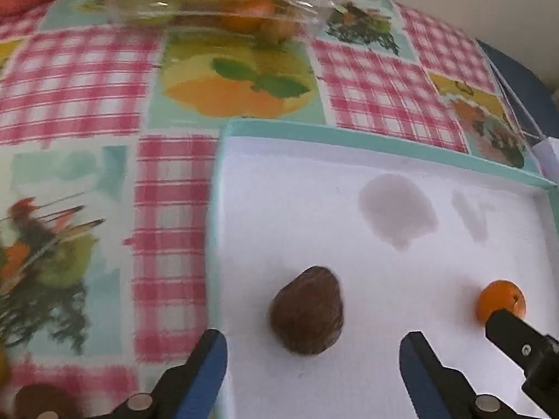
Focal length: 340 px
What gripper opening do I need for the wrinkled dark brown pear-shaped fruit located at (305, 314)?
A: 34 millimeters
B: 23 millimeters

A

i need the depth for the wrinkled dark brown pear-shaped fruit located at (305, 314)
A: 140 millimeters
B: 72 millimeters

A

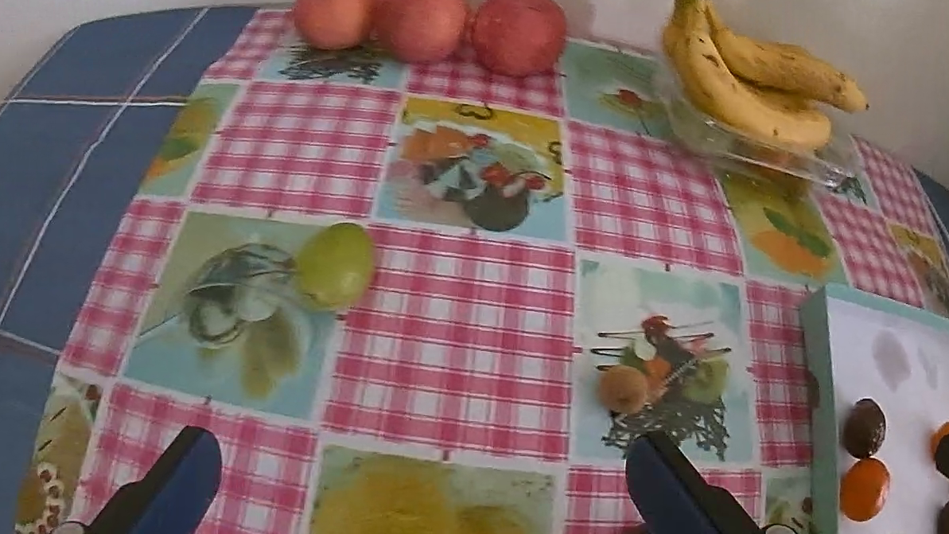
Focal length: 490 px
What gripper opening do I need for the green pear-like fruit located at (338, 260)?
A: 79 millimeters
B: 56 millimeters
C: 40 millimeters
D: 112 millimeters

C

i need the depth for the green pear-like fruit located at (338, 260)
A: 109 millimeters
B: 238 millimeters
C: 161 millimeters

B

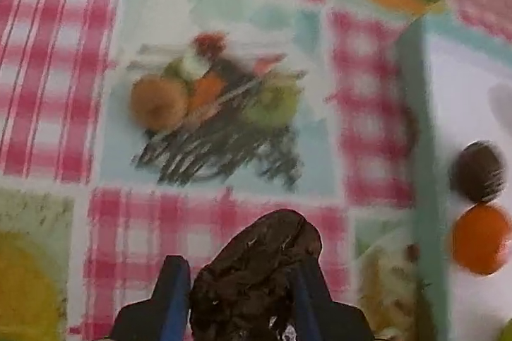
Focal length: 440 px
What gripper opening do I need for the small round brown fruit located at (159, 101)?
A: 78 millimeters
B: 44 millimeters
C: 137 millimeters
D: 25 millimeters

D

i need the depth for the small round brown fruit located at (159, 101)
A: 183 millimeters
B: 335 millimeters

A

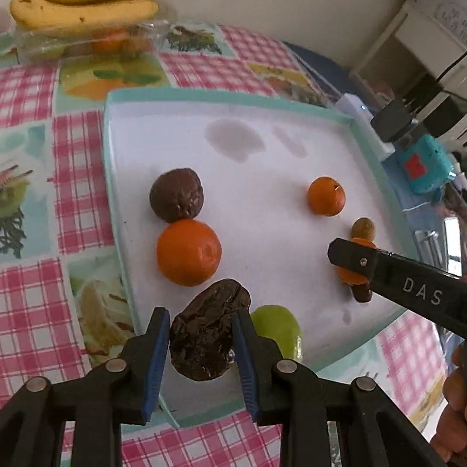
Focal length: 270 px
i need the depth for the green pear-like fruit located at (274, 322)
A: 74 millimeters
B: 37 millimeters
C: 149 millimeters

C

